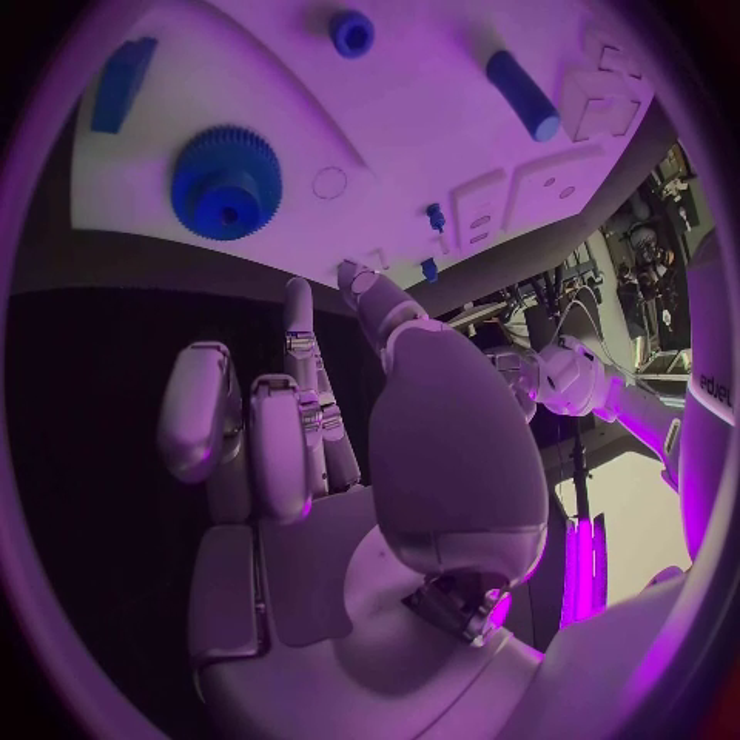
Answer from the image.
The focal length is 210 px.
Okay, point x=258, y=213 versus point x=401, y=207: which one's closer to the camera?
Point x=258, y=213, it seems.
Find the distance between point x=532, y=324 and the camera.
Estimated at 1103 mm.
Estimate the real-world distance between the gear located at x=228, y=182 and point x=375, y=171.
About 90 mm apart.
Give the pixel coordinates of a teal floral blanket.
I don't see the teal floral blanket anywhere in the frame.
